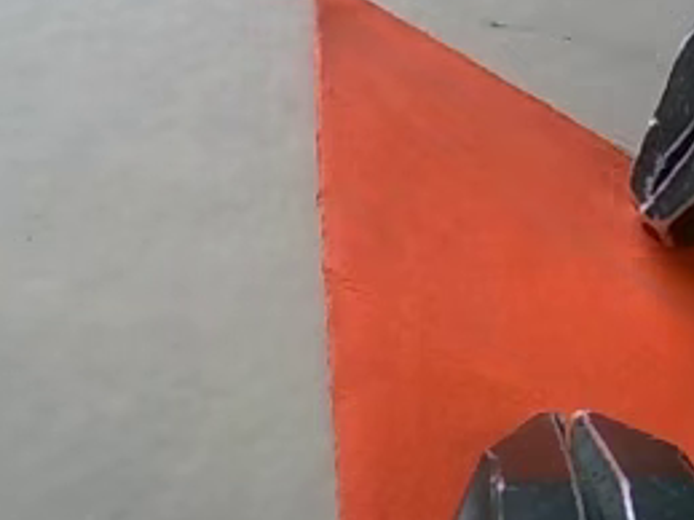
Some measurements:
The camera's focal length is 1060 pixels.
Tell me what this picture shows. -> It is a close-up view of a flat orange region that narrows towards the top, with plain grey on either side and dark gripper fingers at the right and bottom edges.
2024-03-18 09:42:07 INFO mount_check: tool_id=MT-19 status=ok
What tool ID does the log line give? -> The tool ID is MT-19.
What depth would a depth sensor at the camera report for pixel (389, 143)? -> 5.1 inches
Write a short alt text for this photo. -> Two dark gripper fingers over a bright orange area next to a pale grey surface.
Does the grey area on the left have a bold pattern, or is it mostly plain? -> It is mostly plain, with only faint, soft mottling.
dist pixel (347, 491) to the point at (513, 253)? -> 1.4 inches
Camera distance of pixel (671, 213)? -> 4.5 inches
